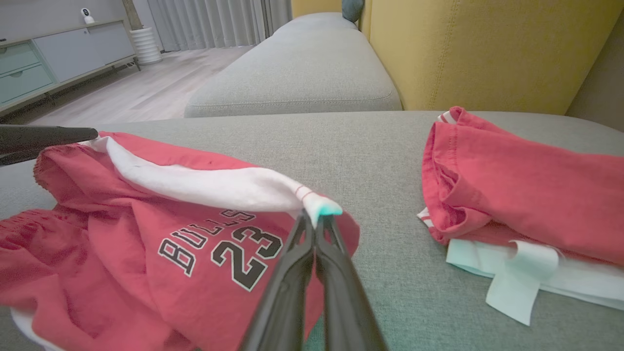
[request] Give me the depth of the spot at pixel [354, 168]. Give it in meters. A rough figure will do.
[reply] 0.25 meters
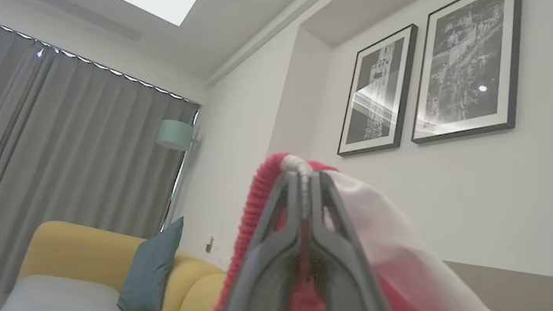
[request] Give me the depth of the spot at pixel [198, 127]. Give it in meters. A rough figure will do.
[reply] 3.84 meters
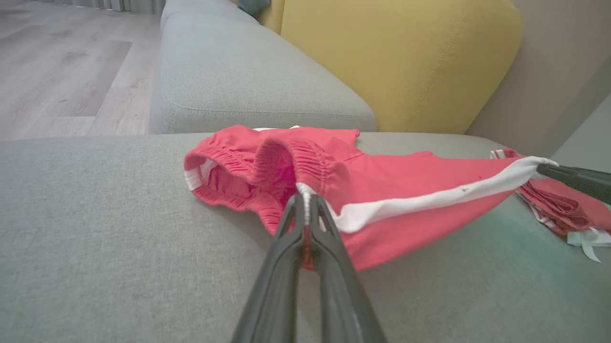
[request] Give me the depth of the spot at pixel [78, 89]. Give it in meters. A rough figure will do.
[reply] 1.03 meters
